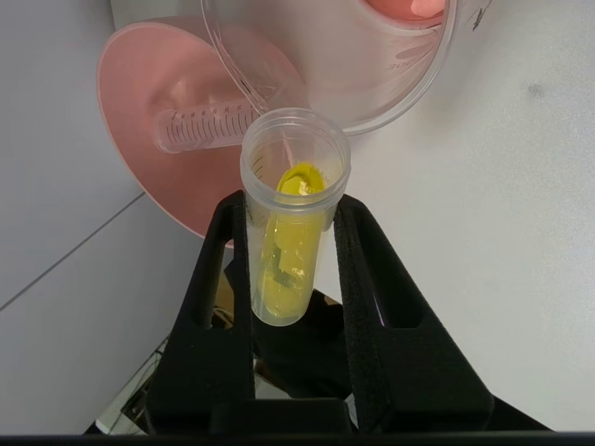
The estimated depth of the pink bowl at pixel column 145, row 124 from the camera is 28.1 centimeters.
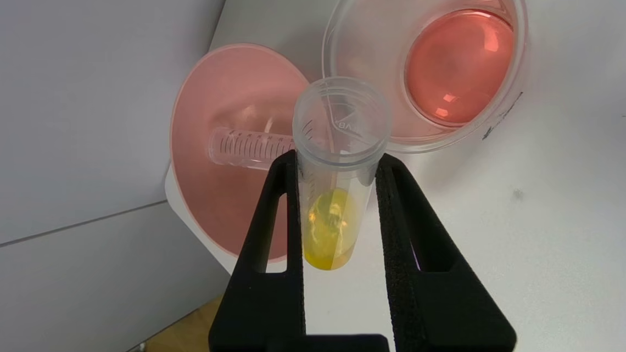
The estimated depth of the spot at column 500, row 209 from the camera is 22.9 centimeters.
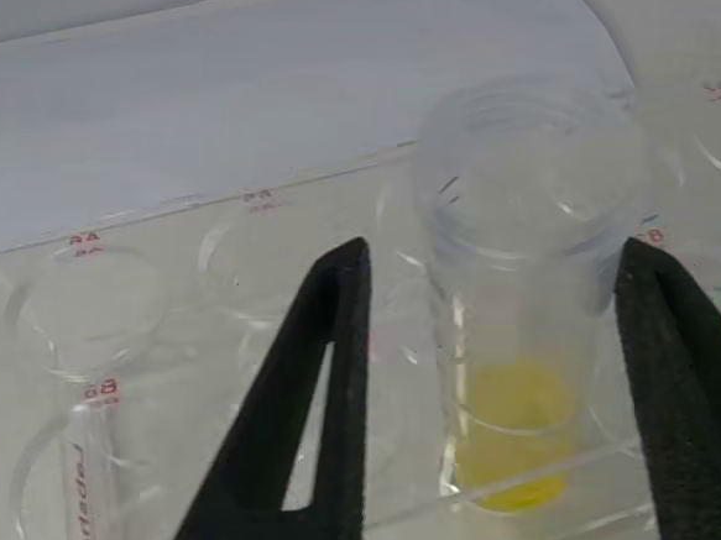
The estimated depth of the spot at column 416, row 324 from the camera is 23.1 centimeters.
